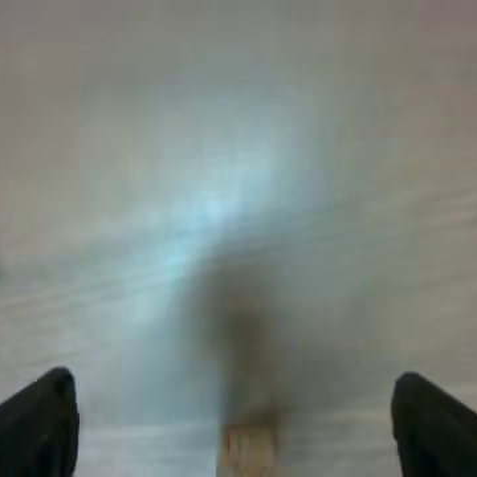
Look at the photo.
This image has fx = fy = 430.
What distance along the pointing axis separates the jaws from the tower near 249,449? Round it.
Estimated 4 inches.

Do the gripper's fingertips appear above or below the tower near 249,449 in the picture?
In the picture, the gripper's fingertips are above the tower near 249,449.

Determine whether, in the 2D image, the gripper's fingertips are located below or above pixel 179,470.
The gripper's fingertips appear above pixel 179,470 in the 2D image.

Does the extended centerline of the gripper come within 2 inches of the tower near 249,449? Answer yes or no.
no

